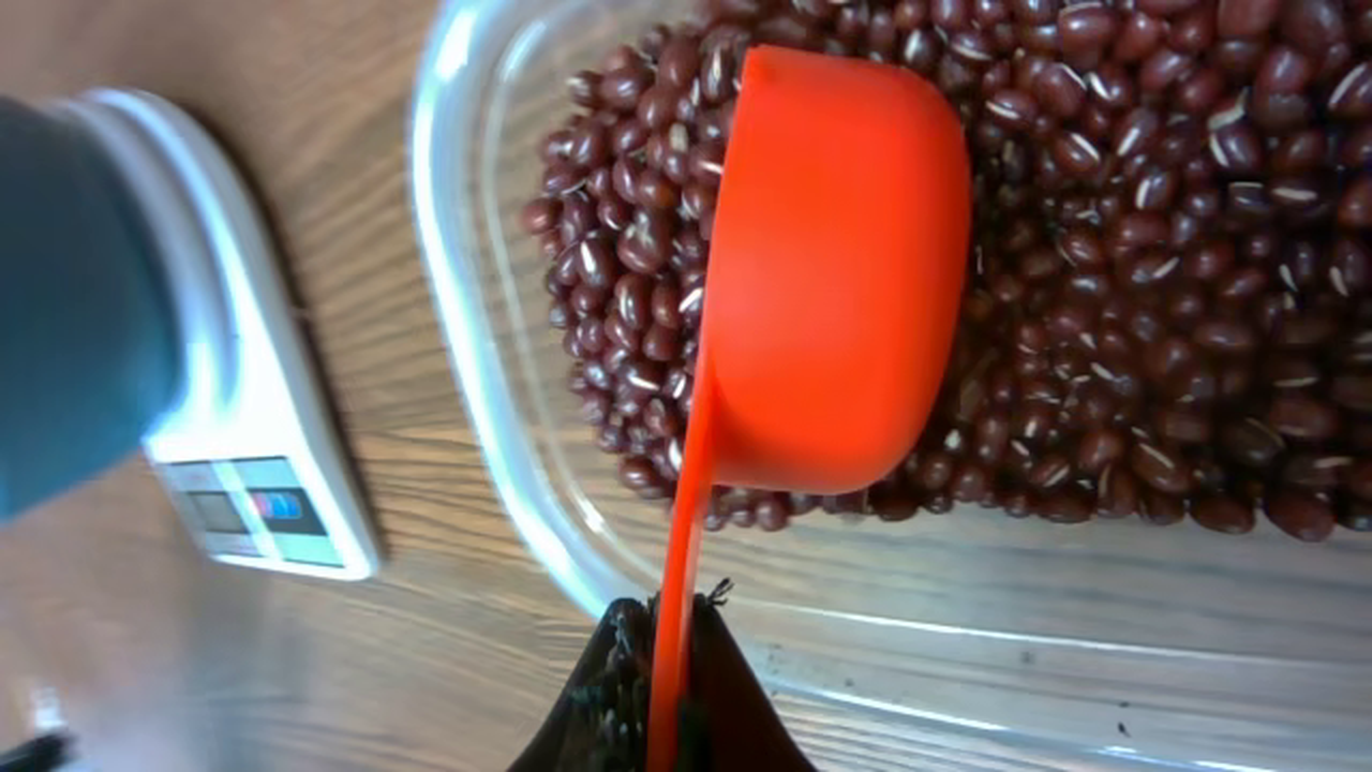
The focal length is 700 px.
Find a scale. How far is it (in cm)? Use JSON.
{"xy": [241, 447], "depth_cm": 30.2}
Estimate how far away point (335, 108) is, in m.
0.238
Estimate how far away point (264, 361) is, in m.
0.269
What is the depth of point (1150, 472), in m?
0.101
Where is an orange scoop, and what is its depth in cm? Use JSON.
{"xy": [845, 189], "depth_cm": 9.0}
